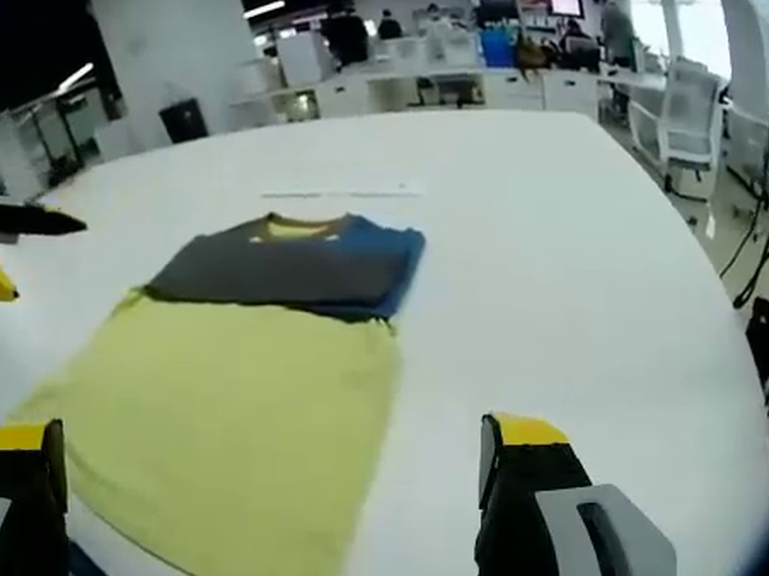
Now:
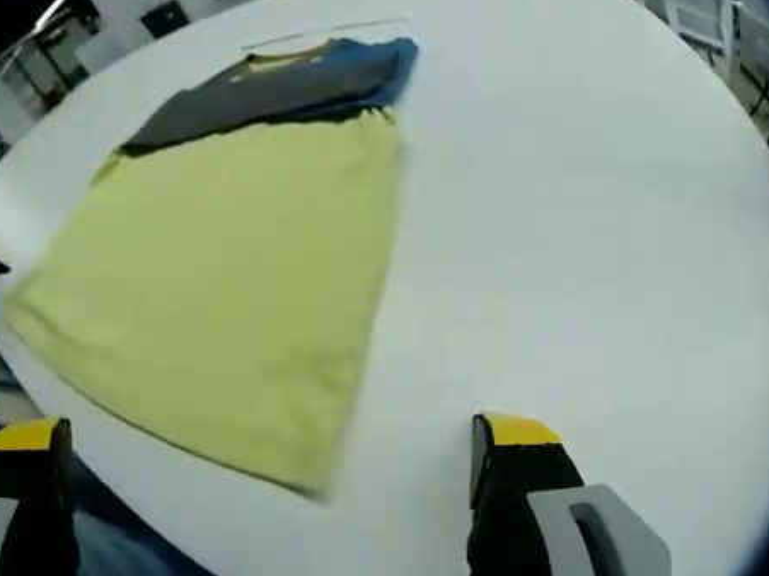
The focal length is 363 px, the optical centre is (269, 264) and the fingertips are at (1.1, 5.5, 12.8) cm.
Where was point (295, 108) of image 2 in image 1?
[312, 300]
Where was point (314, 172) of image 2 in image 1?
[323, 375]
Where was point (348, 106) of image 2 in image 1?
[359, 311]
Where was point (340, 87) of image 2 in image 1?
[353, 286]
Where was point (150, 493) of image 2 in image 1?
out of view
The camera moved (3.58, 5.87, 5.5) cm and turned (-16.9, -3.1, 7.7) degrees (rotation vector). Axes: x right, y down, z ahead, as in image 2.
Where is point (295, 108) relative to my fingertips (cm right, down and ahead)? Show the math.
Same point in image 1: (312, 300)
Lens distortion: too large to triangulate
Estimated depth ~ 29.4 cm
Right of the camera ~ 2.3 cm
Down from the camera ~ -13.6 cm
Offset = (right, down, depth) - fingertips = (2.3, -13.6, 29.4) - (1.1, 5.5, 12.8) = (1.2, -19.1, 16.6) cm
If I closed now, would that point be between the fingertips? no
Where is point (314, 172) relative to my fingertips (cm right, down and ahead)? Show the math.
Same point in image 1: (323, 375)
Lens distortion: too large to triangulate
Estimated depth ~ 23.6 cm
Right of the camera = (x - centre x) * depth / focal length = (314 - 269) * 23.6 / 363 = 2.9 cm
Down from the camera = (y - centre y) * depth / focal length = (172 - 264) * 23.6 / 363 = -6.0 cm
Offset = (right, down, depth) - fingertips = (2.9, -6.0, 23.6) - (1.1, 5.5, 12.8) = (1.8, -11.5, 10.8) cm
If I closed now, would that point be between the fingertips? no
